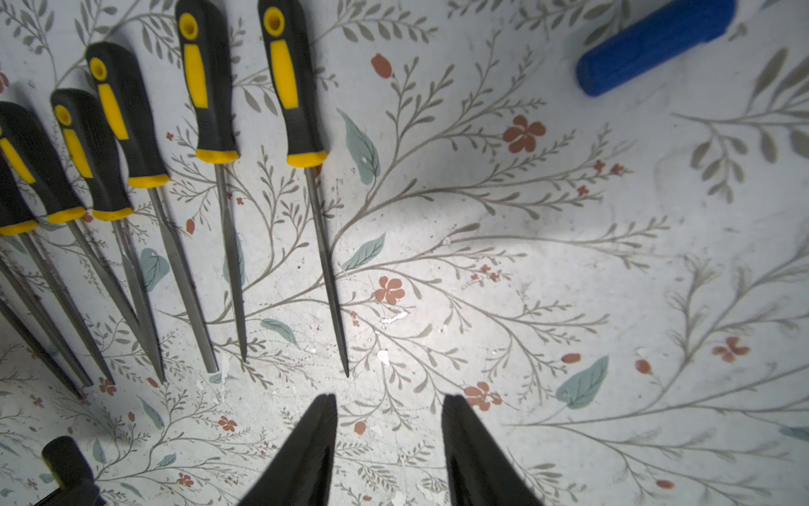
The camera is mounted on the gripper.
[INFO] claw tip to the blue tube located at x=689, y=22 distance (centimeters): 15
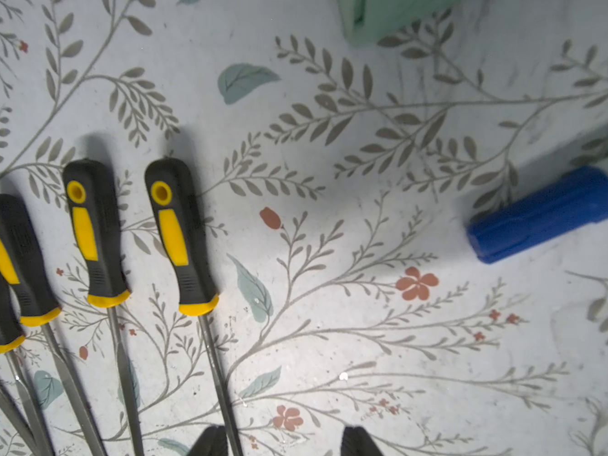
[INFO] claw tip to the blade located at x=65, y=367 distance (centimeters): 15
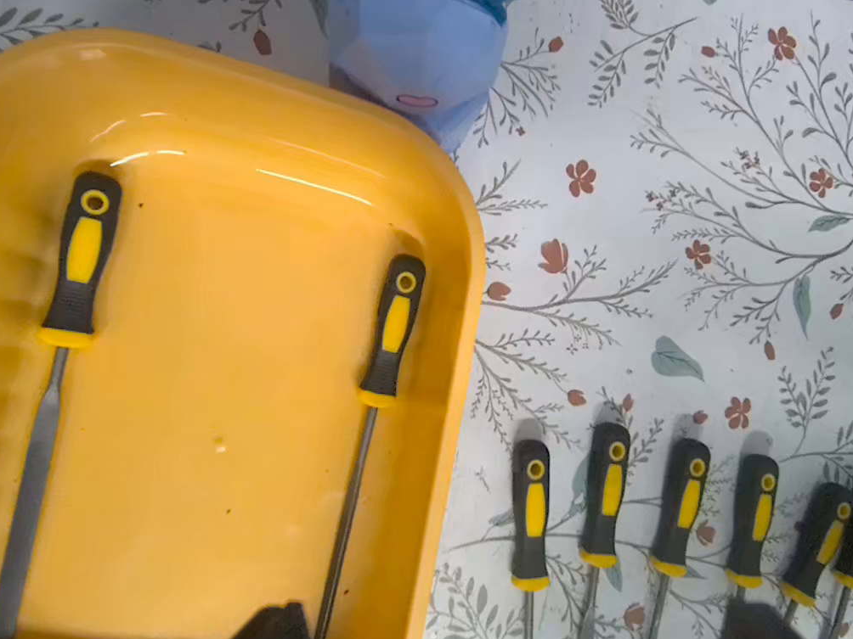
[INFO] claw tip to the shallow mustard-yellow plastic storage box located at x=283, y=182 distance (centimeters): 20
